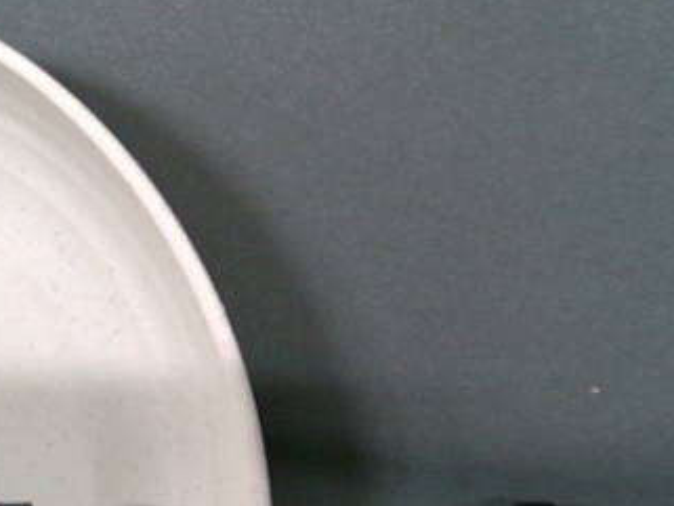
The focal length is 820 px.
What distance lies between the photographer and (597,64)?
14.6 centimetres

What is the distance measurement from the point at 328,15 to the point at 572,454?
0.094m

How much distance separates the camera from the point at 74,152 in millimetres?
151

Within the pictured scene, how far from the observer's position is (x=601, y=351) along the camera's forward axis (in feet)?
0.491

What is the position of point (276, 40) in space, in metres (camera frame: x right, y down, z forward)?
(-0.012, -0.041, 0.157)

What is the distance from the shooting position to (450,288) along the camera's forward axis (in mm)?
154

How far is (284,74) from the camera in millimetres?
157

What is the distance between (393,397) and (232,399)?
34 mm

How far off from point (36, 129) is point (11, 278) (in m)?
0.031

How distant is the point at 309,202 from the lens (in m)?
0.158

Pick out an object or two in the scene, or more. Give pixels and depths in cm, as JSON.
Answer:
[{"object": "plate", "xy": [13, 284], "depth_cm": 16.3}]

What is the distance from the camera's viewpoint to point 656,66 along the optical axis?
0.144 m

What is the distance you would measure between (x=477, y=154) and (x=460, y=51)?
0.019 m

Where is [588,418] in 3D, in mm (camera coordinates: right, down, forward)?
(46, 31, 151)

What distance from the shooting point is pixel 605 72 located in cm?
14.6
